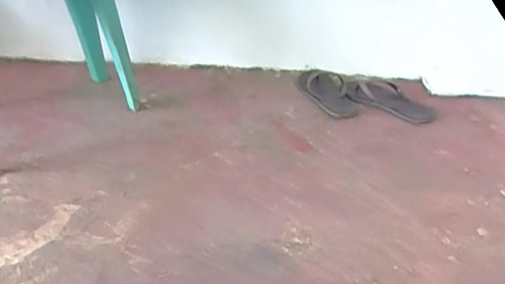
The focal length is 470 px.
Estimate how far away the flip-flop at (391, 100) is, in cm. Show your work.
Edge pixels: (346, 82), (436, 116)
True span ≈ 25.9 cm
Span in the image = √((436 − 346)² + (116 − 82)²) = 96 px
Distance from the camera = focal length × true span ÷ span in the image = 470 × 25.9 ÷ 96 = 126.8 cm
